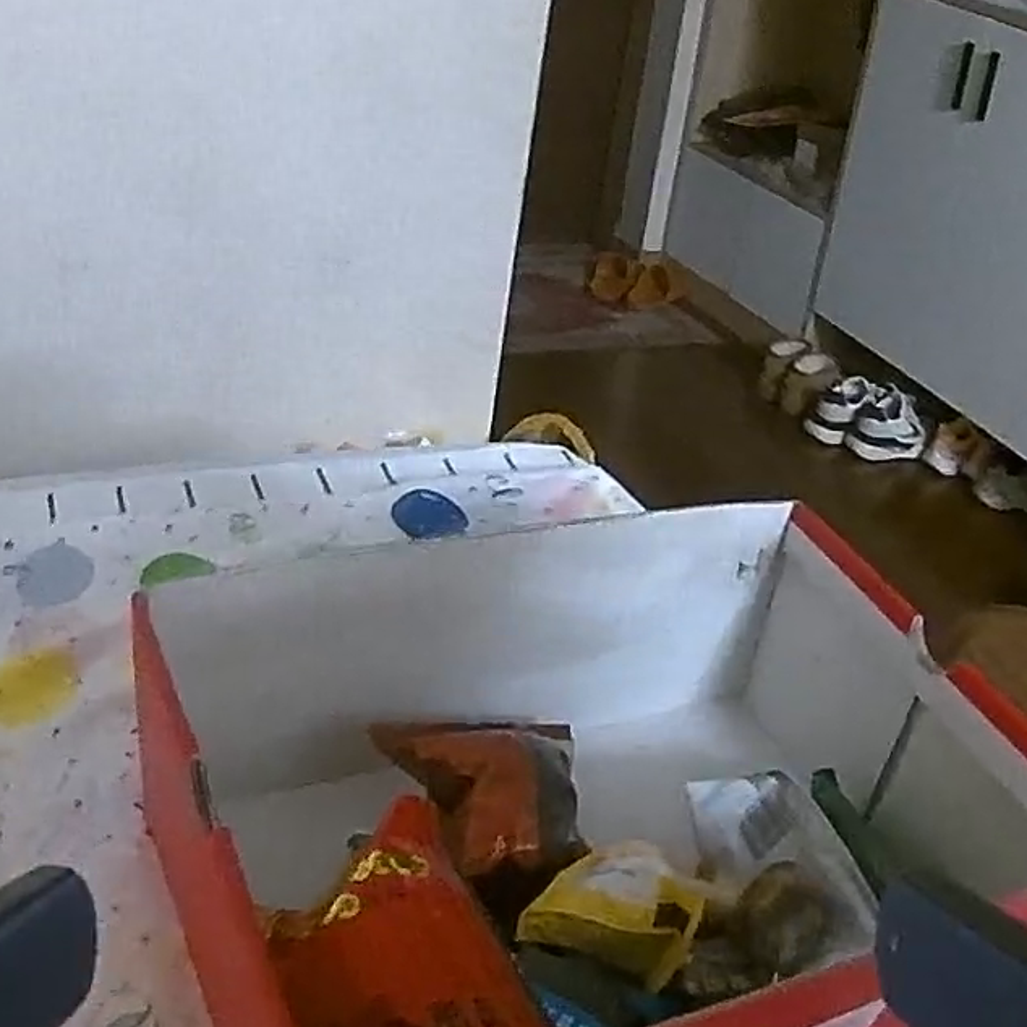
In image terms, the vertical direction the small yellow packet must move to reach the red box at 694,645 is up.
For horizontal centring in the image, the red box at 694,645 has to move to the left.
